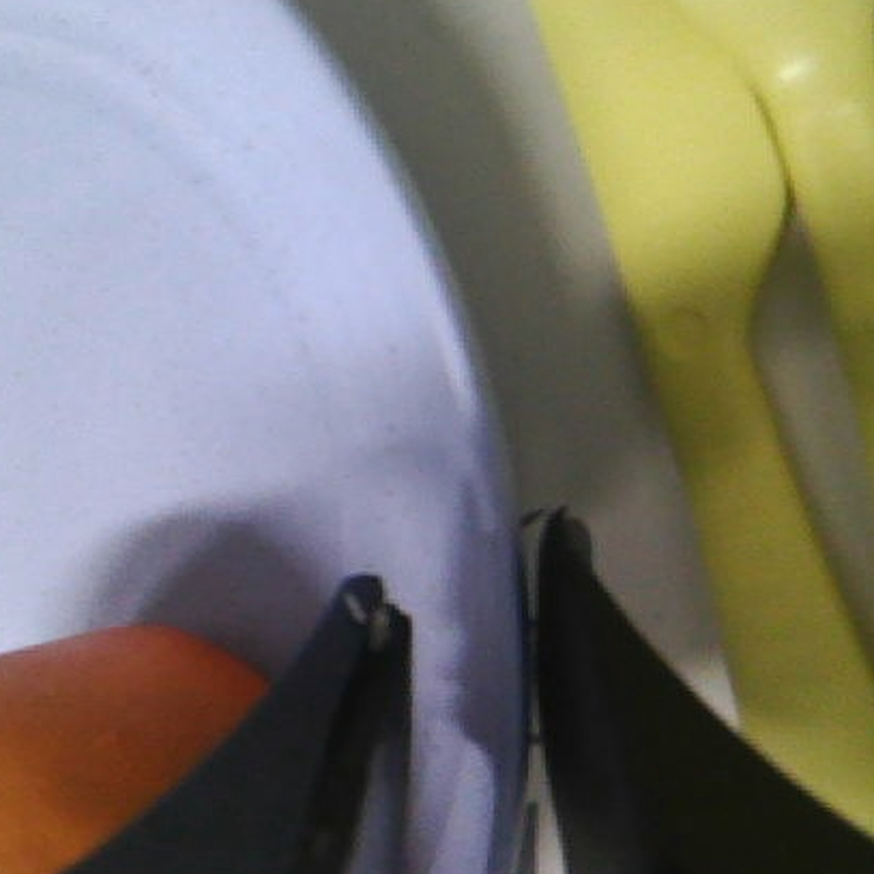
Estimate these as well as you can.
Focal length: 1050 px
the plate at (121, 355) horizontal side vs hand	Left.
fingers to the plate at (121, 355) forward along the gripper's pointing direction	0.06 meters.
